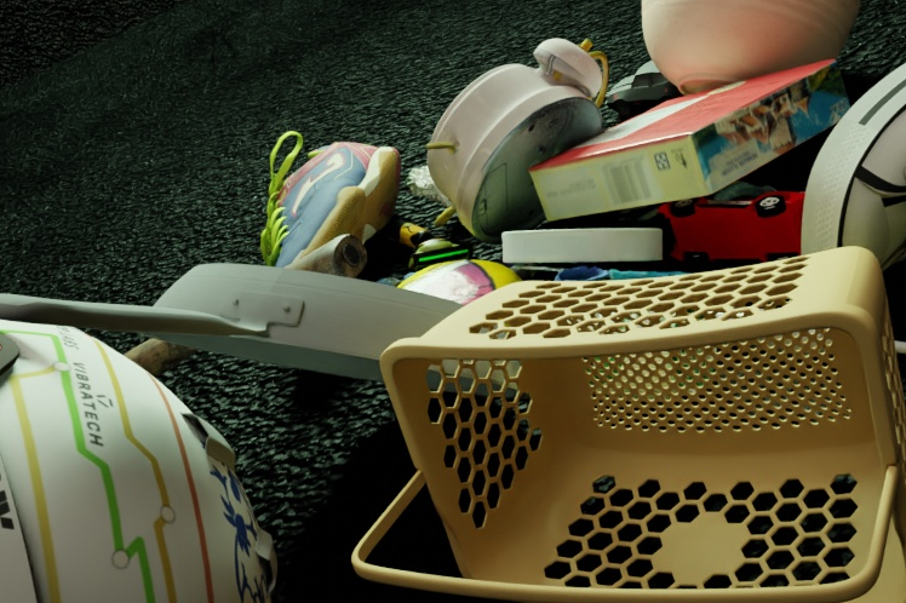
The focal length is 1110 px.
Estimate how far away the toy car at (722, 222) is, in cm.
63.2
